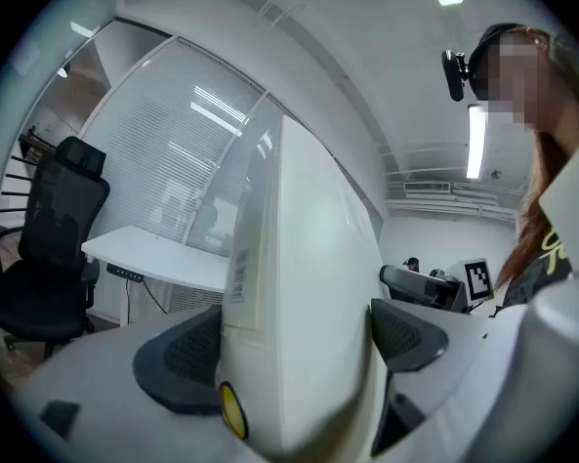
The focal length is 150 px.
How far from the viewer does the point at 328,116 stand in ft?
5.130

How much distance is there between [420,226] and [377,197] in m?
1.210

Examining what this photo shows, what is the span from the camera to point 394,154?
222.1 centimetres

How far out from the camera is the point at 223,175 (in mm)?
1042

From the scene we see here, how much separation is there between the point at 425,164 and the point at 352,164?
65.85 inches

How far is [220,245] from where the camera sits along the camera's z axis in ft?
3.649

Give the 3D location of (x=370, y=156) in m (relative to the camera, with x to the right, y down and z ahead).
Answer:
(1.472, -1.370, 2.301)

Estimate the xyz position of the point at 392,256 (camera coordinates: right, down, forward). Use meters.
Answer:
(2.194, 0.542, 2.716)

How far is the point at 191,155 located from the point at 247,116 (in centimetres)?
58.0

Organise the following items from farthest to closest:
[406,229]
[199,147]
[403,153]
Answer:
[406,229] → [403,153] → [199,147]

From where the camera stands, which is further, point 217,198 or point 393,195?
point 393,195

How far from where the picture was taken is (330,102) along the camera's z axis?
1.544m

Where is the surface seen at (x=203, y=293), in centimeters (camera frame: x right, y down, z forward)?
(-67.7, 48.8, 103.0)

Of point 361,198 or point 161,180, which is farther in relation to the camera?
point 361,198

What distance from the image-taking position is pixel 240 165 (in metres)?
1.109

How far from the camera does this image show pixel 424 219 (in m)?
2.528

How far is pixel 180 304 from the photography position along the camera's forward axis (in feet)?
3.037

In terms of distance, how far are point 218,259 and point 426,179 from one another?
3.871 metres

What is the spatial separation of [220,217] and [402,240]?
340.2 cm

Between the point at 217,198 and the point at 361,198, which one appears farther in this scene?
the point at 361,198

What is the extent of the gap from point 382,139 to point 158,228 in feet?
11.166

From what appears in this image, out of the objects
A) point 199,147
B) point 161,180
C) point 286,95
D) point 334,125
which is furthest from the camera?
point 334,125

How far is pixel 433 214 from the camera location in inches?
95.21
